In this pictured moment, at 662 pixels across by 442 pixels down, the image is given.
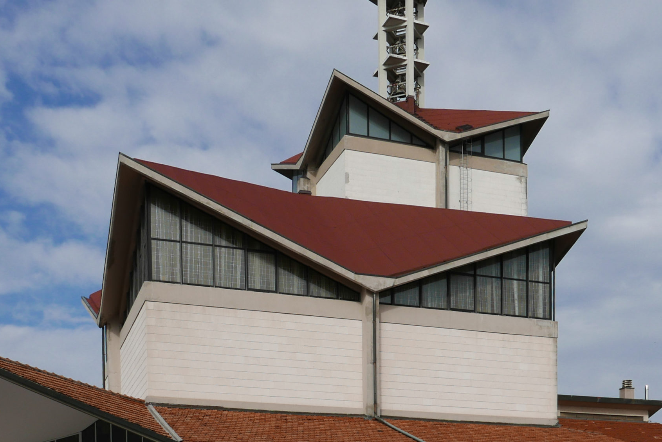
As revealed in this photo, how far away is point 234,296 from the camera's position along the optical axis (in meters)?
29.2

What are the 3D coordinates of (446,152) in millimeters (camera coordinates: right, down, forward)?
(5207, -3088, 42199)

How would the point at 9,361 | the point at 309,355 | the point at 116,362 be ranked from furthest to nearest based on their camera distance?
1. the point at 116,362
2. the point at 309,355
3. the point at 9,361

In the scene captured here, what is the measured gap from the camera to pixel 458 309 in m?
32.4

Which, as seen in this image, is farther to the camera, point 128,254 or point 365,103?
point 365,103

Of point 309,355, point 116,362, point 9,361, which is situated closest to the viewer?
point 9,361

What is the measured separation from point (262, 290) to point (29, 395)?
25.8 feet

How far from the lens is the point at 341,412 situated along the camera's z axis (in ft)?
97.7

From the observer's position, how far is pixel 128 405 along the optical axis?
26199 millimetres

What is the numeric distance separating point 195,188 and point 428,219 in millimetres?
10528

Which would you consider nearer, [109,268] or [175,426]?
[175,426]

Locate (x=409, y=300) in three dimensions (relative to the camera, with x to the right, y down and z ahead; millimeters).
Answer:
(2682, 2736, 31713)

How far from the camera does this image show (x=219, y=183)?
31.2 m

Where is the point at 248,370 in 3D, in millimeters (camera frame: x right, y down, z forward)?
(-2603, 4721, 28893)

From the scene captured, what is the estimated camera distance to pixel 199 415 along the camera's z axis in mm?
27103

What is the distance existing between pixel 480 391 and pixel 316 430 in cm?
719

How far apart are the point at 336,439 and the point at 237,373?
3943 mm

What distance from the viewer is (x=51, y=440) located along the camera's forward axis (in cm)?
2950

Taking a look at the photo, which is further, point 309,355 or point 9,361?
point 309,355

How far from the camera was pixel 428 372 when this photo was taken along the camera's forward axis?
31346 mm

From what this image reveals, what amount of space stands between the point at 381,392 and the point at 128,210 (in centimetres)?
1061

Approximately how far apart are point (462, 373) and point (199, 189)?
11030mm

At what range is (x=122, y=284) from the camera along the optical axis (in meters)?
34.7
